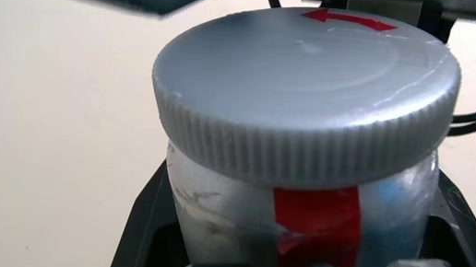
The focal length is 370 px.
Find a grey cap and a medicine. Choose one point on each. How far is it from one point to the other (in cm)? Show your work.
Grey cap: pixel (294, 98), depth: about 6.0 cm
Medicine: pixel (307, 116), depth: about 5.6 cm
Offset in the image plane: about 0.3 cm
Depth offset = 6.0 - 5.6 = 0.4 cm
Straight-line distance = sqrt(offset in the image plane^2 + depth offset^2) = sqrt(0.3^2 + 0.4^2) = 0.5 cm
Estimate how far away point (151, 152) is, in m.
0.295
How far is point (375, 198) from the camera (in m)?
0.065
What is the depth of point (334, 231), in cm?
6.5
